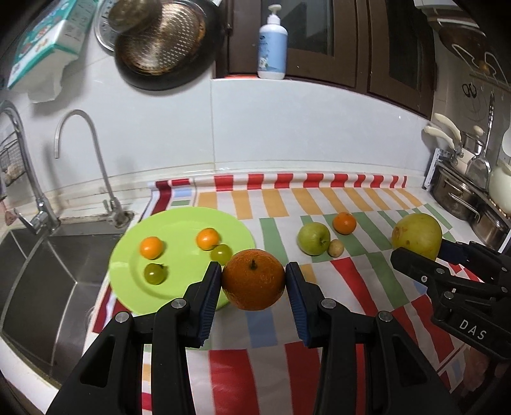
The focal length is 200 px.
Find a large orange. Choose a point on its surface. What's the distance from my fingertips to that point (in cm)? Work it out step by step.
Where the fingertips would meet: pixel (252, 268), depth ~ 13.1 cm
Large orange: pixel (253, 279), depth ~ 10.2 cm
Forward = object depth - fingertip depth = 10.2 - 13.1 = -2.9 cm
Right of the fingertips ~ 0.0 cm
Down from the fingertips ~ -0.1 cm
Total distance = sqrt(forward**2 + right**2 + down**2) = sqrt((-2.9)**2 + 0.0**2 + (-0.1)**2) = 2.9 cm
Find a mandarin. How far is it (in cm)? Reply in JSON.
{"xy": [344, 222], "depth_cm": 31.0}
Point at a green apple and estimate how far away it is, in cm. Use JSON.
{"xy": [314, 238], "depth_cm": 26.0}
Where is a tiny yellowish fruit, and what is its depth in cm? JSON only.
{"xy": [335, 248], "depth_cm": 26.7}
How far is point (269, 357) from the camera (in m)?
0.164
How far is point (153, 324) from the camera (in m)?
0.066
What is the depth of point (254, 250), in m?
0.119
